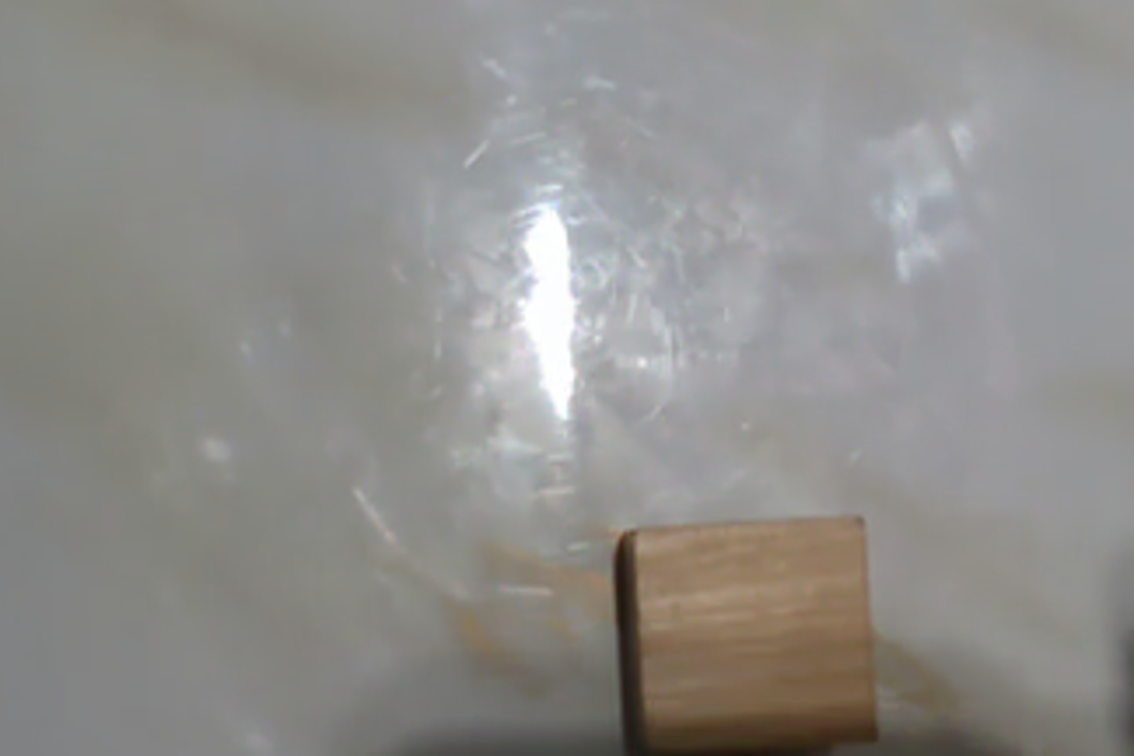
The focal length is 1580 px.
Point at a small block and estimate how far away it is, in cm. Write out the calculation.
Position in the image: (743, 635)
Endpoints: (620, 648), (872, 633)
Span in pixels = sqrt((872 - 620)^2 + (648 - 633)^2) = 252 px
Real span: about 3.3 cm
Depth = focal length * real span / span in pixels = 1580 * 3.3 / 252 = 20.7 cm
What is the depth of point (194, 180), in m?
0.239
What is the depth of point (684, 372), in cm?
23.5
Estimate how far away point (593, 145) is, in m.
0.237
